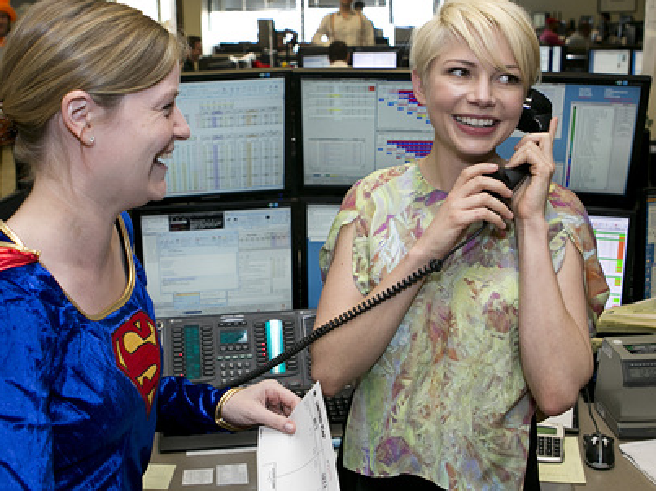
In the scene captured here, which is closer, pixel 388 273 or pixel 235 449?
pixel 388 273

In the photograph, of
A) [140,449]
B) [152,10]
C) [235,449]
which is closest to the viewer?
[140,449]

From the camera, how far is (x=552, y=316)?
46.6 inches

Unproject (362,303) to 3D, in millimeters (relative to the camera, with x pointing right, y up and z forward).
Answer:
(54, -91, 1234)

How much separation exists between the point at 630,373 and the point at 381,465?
2.65 ft

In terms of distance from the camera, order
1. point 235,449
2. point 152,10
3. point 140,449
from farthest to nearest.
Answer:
1. point 152,10
2. point 235,449
3. point 140,449

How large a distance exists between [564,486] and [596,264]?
1.89ft

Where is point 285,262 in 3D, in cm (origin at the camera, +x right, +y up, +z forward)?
(-11, -4, 203)

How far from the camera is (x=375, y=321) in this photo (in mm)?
1218

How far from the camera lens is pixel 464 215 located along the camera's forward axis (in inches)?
45.7

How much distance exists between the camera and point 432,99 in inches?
49.8

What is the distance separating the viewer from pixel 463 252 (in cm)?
128

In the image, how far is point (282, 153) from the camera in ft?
6.63

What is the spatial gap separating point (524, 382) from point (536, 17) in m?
13.1

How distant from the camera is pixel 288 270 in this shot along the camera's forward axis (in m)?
2.03

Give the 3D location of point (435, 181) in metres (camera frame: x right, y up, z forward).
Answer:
(0.19, 0.11, 1.33)

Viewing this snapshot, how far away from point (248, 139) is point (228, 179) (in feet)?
0.39

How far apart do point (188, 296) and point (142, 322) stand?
90cm

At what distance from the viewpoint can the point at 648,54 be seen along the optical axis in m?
4.21

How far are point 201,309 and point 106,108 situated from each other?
1.12 m

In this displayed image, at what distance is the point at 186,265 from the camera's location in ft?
6.49

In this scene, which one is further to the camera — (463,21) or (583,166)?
(583,166)

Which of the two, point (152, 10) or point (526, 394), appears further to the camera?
point (152, 10)
